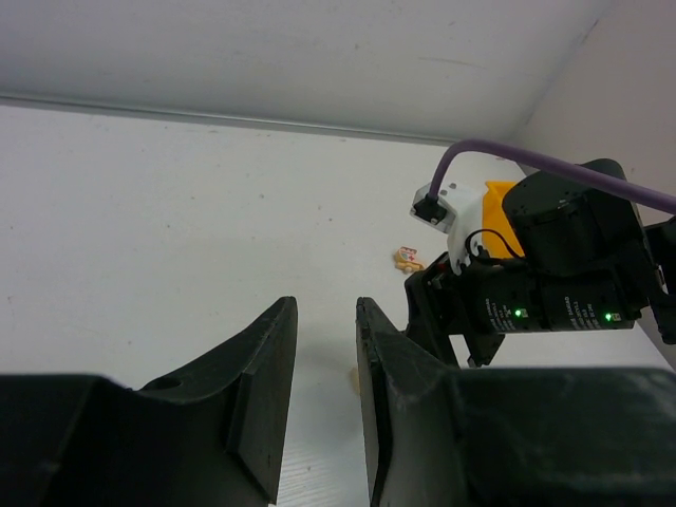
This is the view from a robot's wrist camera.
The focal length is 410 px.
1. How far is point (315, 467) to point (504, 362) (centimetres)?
Around 30.0 cm
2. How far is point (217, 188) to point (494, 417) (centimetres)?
Around 57.8 cm
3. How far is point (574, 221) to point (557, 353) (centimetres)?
Around 43.8 cm
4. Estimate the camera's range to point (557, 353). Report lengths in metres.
Around 0.600 m
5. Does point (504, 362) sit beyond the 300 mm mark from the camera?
Yep
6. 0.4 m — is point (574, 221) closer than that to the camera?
Yep
